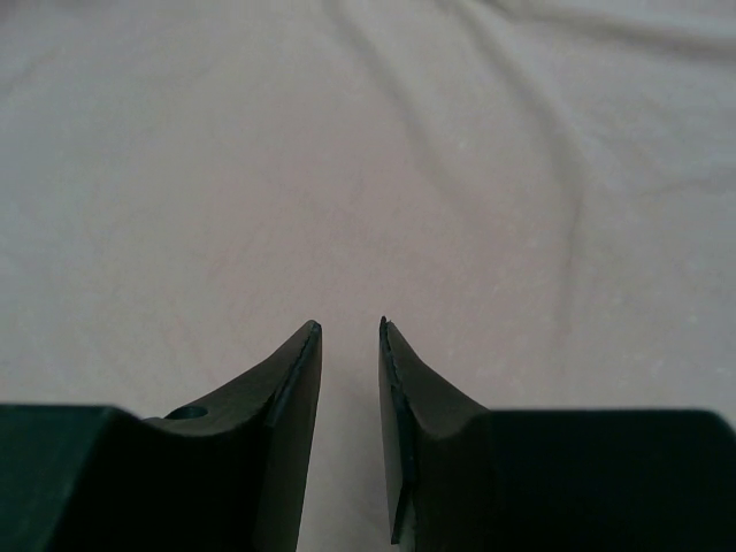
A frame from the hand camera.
- What depth does the camera see the spot at pixel (322, 395) at? (Unit: m) Format: JSON
- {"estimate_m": 0.222}
- Along the viewing direction, how far away is the spot at pixel (288, 265)? (Unit: m) Format: JSON
- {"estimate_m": 0.242}
- Which object has the greater depth, the spot at pixel (338, 303) or the spot at pixel (130, 132)? Format: JSON
- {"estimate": "spot at pixel (130, 132)"}
- What depth would a depth sensor at the camera report for the spot at pixel (537, 522)? (Unit: m) Format: JSON
- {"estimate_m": 0.029}
- Give an estimate of the distance between the spot at pixel (537, 522) and the spot at pixel (322, 395). (Unit: m) Format: JSON
- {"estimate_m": 0.200}
- Say the depth of the spot at pixel (547, 253). (Unit: m) Format: JSON
- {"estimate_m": 0.215}
